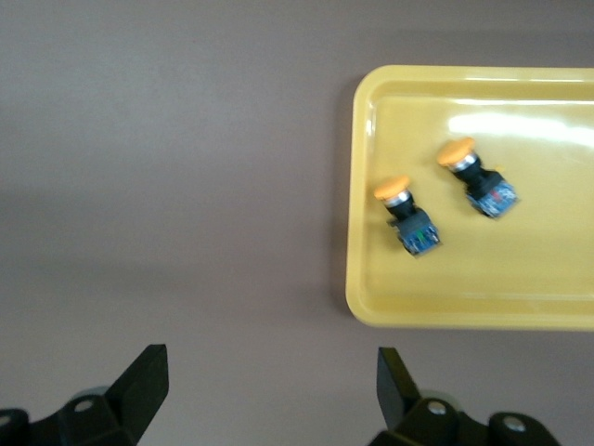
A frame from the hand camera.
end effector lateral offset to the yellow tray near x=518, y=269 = right by 0.26m
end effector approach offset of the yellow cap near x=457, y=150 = 0.20m
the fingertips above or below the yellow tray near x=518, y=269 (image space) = below
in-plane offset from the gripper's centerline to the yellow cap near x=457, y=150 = right by 0.17m, then up by 0.11m
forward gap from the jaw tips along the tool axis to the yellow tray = 0.24m
